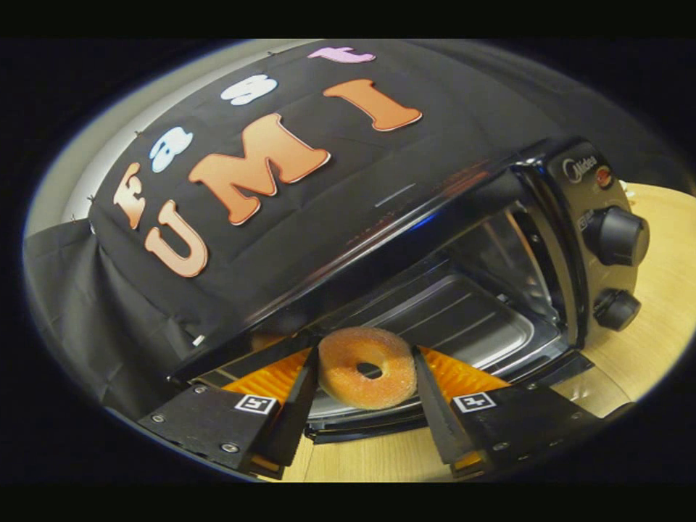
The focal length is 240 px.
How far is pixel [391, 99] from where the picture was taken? 52.8cm.
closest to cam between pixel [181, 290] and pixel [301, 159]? Pixel [301, 159].
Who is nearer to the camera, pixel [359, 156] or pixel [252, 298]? Pixel [359, 156].
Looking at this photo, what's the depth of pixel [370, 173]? 61.0cm.
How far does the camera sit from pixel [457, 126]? 54.0cm.
